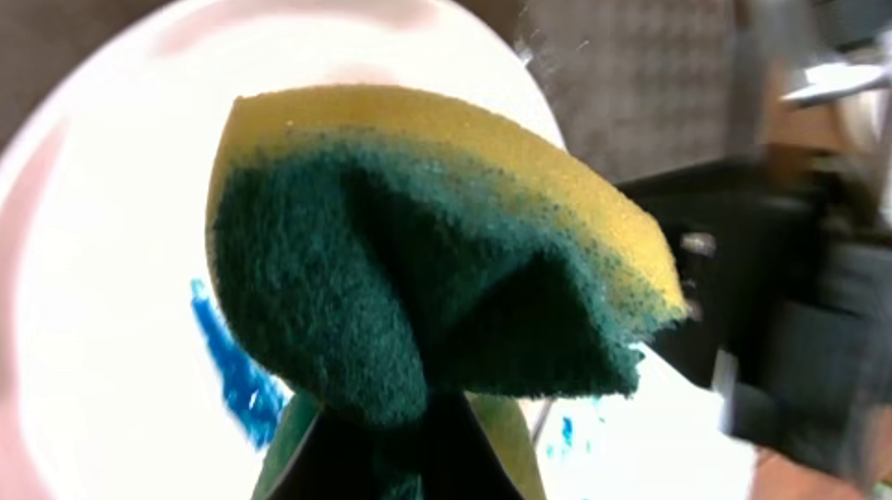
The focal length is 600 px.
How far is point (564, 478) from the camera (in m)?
0.277
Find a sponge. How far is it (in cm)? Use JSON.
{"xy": [438, 262], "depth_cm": 7.2}
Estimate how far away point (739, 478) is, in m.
0.400
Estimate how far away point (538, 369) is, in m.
0.076
